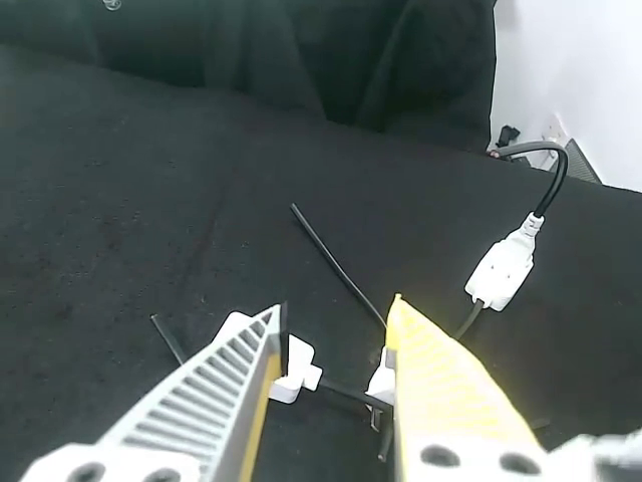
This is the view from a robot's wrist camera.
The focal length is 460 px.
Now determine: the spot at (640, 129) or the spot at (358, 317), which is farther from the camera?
spot at (640, 129)
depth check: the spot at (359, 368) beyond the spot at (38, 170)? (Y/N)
N.
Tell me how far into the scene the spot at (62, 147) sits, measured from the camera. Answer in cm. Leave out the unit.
33.8
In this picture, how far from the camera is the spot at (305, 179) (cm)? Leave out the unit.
36.8
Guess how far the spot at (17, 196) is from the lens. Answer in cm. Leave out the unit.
29.7
